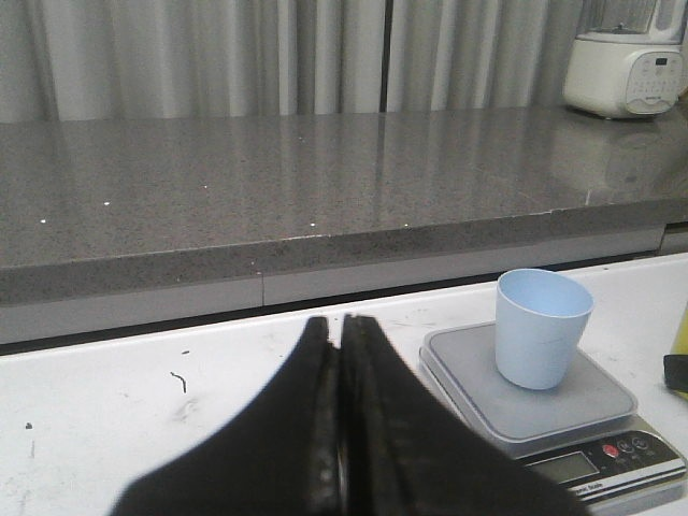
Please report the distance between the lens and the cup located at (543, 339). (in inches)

16.5 inches

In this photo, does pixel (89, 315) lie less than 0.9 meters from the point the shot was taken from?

Yes

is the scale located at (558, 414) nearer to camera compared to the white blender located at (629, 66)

Yes

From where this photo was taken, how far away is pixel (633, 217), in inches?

28.5 inches

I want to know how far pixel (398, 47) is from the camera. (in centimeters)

118.5 centimeters

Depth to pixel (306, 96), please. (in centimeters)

119.2 centimeters

